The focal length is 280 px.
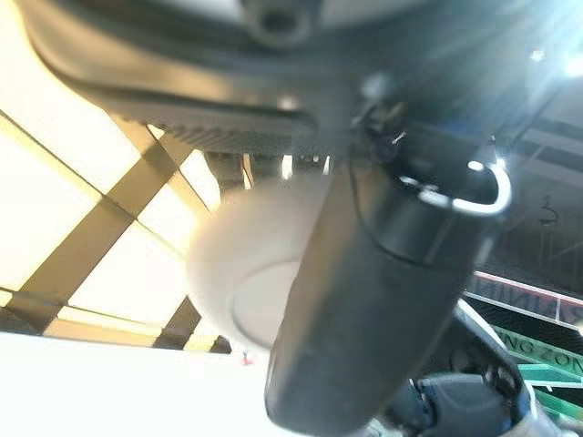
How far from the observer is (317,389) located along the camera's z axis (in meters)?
0.08

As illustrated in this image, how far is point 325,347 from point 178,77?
61mm

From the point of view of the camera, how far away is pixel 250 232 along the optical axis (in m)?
0.08

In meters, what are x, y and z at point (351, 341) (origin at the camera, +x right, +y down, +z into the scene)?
(0.011, 0.025, 0.064)

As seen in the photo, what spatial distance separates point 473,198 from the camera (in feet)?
0.17

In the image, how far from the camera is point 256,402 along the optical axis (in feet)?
2.45

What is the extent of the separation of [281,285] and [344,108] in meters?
0.06

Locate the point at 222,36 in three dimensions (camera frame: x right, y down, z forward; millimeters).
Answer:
(-12, -29, 41)

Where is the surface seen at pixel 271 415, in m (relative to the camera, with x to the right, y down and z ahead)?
(-0.011, 0.062, 0.095)

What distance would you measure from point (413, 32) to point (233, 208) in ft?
0.20

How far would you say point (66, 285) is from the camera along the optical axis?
648 mm

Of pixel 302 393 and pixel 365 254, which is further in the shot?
pixel 302 393

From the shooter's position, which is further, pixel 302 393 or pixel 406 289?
pixel 302 393

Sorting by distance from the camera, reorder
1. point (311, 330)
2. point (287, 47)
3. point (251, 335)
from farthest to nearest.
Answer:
1. point (251, 335)
2. point (311, 330)
3. point (287, 47)

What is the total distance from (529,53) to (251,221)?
7.3 centimetres

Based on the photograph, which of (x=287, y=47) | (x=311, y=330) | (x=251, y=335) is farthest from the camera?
(x=251, y=335)

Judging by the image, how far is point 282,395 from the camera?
8.2 cm

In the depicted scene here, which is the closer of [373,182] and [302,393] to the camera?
[373,182]

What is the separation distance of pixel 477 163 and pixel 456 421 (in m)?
0.16

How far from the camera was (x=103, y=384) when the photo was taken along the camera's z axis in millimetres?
460

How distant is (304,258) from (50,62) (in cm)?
5.9

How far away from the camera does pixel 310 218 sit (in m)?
0.08

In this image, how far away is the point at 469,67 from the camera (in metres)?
0.05
